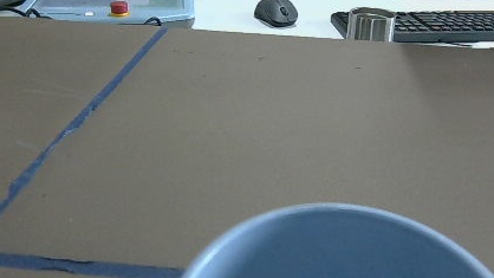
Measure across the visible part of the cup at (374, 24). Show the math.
Actual size: about 5.4 cm
Opposite edges: (349, 22), (393, 26)
Size in pixels = sqrt((393 - 349)^2 + (26 - 22)^2) = 44 px
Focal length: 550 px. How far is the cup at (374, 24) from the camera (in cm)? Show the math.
Distance = focal length * actual size / size in pixels = 550 * 5.4 / 44 = 67.5 cm
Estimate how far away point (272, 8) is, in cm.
102.0
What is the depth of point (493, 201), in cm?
35.3
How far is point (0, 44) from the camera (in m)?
0.570
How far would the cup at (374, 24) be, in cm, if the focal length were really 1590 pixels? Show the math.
Distance = focal length * actual size / size in pixels = 1590 * 5.4 / 44 = 195.1 cm
